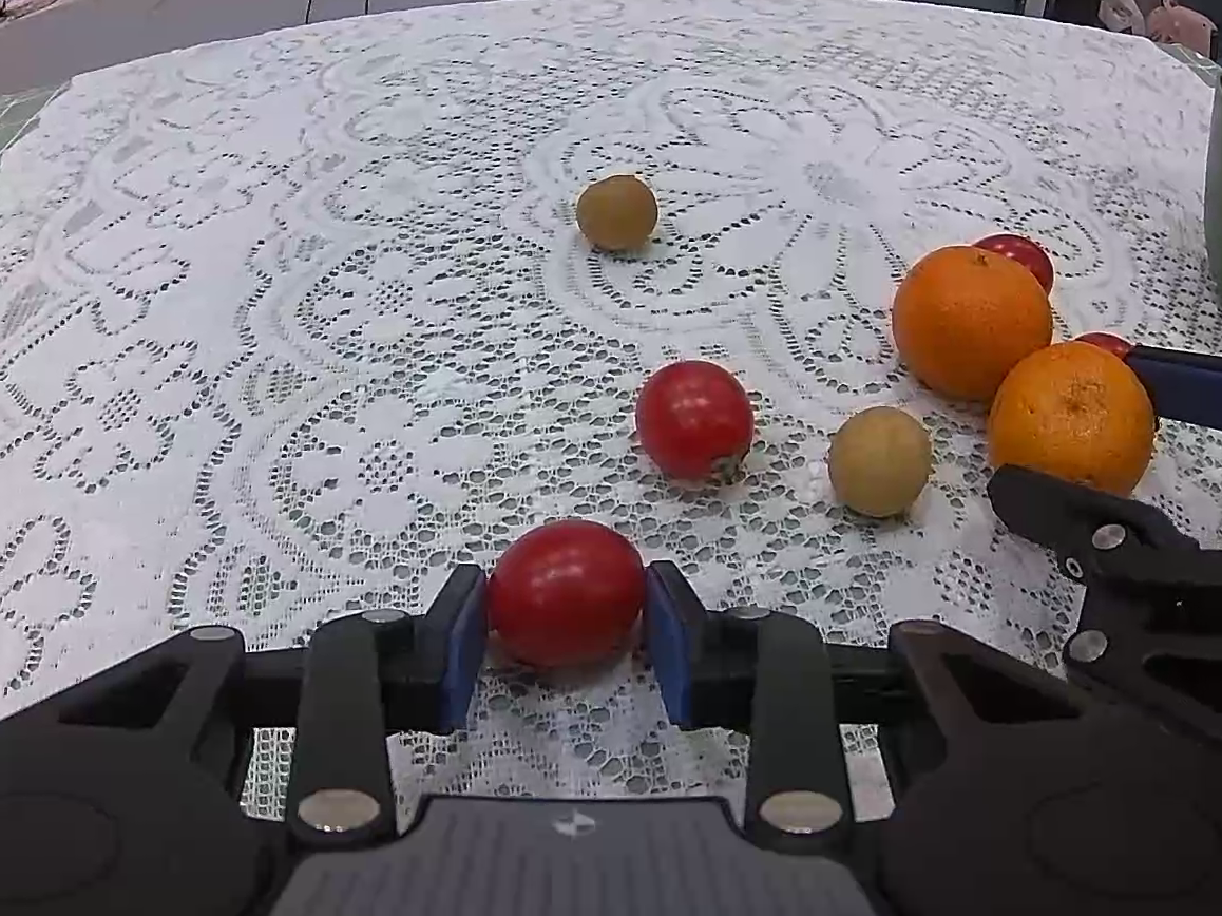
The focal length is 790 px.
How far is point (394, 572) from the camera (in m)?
0.181
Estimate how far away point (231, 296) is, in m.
0.261
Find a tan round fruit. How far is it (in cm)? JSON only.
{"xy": [882, 449], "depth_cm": 17.5}
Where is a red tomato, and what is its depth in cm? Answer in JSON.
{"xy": [566, 592], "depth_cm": 14.6}
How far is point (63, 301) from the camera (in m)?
0.266
